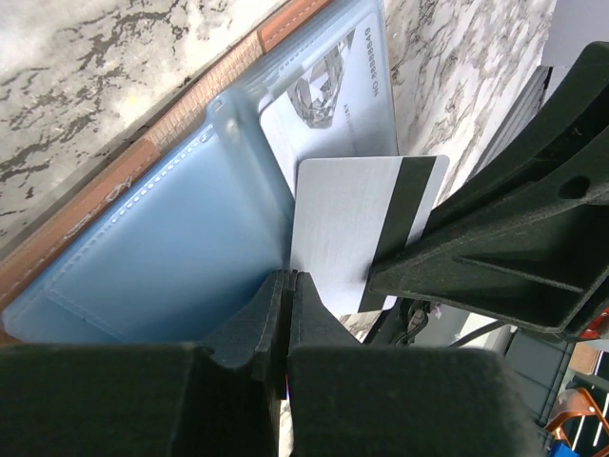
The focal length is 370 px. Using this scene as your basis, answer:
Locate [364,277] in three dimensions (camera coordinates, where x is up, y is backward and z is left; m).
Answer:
(-0.019, -0.163, -0.025)

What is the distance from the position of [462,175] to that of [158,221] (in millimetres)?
329

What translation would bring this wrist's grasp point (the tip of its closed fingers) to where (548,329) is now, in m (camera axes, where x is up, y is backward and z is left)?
(-0.021, -0.001, -0.105)

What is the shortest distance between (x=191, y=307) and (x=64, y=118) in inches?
2.41

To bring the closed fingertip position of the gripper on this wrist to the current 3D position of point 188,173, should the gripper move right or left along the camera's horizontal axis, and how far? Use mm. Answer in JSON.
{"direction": "left", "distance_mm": 22}

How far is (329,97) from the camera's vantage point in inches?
4.64

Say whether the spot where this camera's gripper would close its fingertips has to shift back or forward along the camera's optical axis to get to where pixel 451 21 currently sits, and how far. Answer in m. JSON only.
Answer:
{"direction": "forward", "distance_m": 0.056}

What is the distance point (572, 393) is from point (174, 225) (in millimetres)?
2571

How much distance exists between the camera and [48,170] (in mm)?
75

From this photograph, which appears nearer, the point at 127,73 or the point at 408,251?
the point at 127,73

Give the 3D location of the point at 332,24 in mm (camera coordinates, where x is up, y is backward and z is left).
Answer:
(61, -108, -7)

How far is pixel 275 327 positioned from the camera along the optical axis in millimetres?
93

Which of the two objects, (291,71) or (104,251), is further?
(291,71)

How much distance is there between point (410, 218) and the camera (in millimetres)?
143

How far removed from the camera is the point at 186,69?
0.09 m

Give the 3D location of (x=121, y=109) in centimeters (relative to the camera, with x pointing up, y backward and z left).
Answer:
(2.7, -8.2, 4.1)

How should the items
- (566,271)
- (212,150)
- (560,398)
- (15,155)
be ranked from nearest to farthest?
(15,155) → (212,150) → (566,271) → (560,398)

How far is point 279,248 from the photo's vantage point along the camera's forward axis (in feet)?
0.45

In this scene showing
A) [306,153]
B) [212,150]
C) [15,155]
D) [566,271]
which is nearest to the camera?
[15,155]

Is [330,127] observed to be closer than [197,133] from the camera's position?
No

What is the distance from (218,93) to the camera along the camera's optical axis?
0.10m

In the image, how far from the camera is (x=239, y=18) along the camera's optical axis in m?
0.10

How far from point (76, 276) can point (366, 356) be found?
73 millimetres

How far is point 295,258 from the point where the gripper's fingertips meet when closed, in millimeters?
10

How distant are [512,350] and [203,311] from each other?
2522 millimetres

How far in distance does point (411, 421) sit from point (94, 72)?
0.08m

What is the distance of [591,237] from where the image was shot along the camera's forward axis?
0.14 m
